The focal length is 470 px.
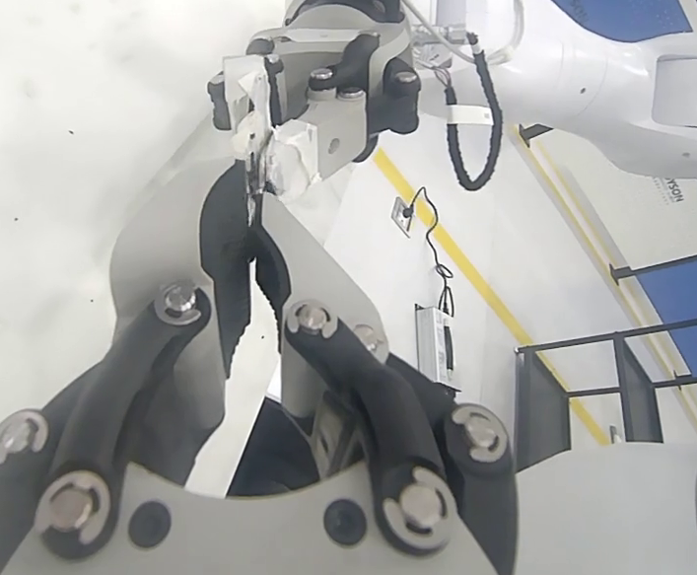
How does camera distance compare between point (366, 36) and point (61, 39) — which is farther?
point (61, 39)

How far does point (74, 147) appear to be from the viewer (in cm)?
21.3

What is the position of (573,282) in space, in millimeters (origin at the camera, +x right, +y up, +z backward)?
(1487, 48, -3448)

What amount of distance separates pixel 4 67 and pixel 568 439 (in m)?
2.536

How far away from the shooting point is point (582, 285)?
355.3 cm

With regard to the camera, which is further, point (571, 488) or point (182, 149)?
point (571, 488)

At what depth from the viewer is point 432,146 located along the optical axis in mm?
2341

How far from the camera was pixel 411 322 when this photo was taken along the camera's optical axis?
1.743m

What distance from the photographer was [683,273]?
409.7 centimetres

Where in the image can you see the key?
(251, 185)

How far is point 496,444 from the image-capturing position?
0.272ft

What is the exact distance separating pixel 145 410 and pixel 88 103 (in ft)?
0.710

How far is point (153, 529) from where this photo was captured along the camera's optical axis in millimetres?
66

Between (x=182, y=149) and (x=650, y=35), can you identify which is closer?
(x=182, y=149)

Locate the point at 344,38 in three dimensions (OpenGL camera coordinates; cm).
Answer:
(0.0, 10.3, -18.5)

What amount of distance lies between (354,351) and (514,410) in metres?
2.283

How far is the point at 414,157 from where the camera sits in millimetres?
2151

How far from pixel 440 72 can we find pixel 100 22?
20.5 centimetres
